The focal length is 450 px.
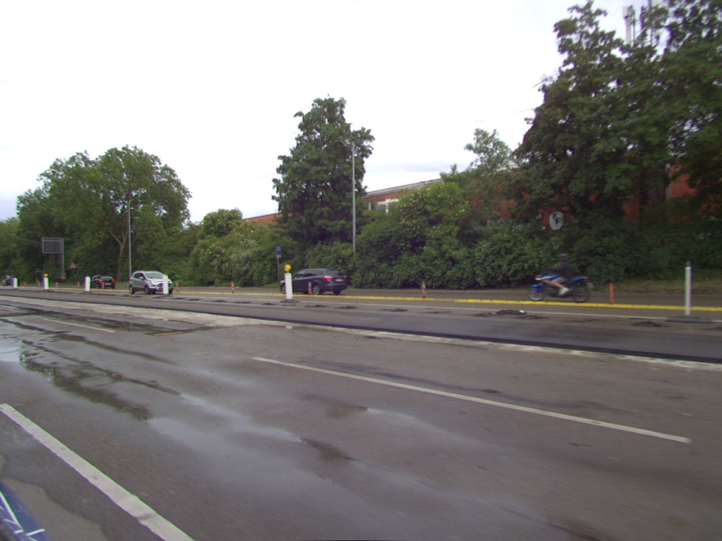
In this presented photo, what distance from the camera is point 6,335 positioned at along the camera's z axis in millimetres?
11033

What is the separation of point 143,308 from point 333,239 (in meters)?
18.2

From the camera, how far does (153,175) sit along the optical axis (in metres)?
57.5

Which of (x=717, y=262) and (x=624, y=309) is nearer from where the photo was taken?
(x=624, y=309)

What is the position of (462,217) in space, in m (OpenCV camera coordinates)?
(5.74, -2.94, 25.49)

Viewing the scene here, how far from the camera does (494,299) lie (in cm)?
1853

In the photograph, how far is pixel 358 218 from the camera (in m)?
32.7

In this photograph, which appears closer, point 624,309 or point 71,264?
point 624,309

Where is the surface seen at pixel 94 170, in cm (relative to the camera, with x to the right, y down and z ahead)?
(-3245, -1186, 5453)

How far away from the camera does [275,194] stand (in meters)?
36.2

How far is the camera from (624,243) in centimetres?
2051

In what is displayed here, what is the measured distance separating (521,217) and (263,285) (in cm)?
2222

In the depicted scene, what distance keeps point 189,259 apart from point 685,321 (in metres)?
42.2

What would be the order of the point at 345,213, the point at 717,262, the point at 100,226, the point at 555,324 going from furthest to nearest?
the point at 100,226, the point at 345,213, the point at 717,262, the point at 555,324

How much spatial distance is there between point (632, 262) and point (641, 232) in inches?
53.7

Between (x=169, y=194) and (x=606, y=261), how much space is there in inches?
2138

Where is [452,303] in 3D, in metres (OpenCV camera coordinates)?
(3.46, 1.21, 16.98)

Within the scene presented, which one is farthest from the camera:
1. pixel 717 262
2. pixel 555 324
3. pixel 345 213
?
pixel 345 213

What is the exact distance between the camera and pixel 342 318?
12.7m

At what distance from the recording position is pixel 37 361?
7.63 metres

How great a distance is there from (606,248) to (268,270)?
83.7 feet

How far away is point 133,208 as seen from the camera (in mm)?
57492

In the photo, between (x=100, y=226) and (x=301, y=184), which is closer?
(x=301, y=184)
